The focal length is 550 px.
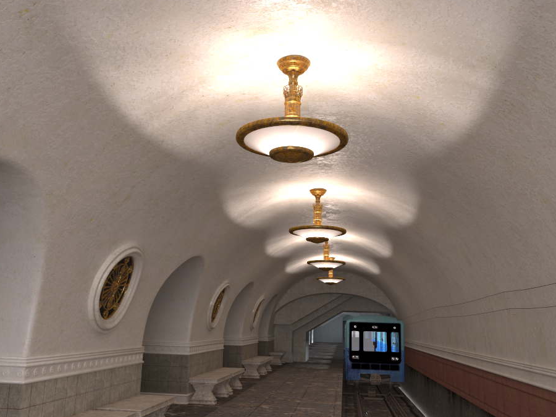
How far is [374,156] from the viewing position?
24.3 ft

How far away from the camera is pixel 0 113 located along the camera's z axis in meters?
3.97

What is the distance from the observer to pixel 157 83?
193 inches

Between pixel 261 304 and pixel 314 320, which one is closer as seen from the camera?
pixel 261 304

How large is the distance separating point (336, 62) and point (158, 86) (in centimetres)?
163

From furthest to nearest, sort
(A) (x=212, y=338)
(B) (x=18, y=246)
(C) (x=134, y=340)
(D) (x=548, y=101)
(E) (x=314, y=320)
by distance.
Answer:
1. (E) (x=314, y=320)
2. (A) (x=212, y=338)
3. (C) (x=134, y=340)
4. (B) (x=18, y=246)
5. (D) (x=548, y=101)

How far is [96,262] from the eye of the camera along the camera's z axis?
6.55 m

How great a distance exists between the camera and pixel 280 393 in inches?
520

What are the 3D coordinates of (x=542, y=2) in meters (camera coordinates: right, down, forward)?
(1.56, -1.22, 3.28)

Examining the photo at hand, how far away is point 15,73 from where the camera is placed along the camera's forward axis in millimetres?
3797

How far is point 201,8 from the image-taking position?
13.5 ft

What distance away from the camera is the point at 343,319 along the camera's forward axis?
61182 millimetres

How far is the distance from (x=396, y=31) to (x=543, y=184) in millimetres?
2018

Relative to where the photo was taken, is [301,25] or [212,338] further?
[212,338]

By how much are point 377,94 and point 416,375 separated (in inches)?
617

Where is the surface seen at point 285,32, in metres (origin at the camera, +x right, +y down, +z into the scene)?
(0.06, -1.46, 4.57)

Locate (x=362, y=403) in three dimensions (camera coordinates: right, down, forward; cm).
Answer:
(303, 697, 1949)

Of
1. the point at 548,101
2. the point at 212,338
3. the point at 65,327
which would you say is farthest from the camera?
the point at 212,338

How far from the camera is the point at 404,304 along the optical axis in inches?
760

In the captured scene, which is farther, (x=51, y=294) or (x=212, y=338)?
(x=212, y=338)

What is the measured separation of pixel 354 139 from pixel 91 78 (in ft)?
11.8

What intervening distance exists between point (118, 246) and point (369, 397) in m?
17.2

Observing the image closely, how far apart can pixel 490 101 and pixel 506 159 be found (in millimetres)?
873
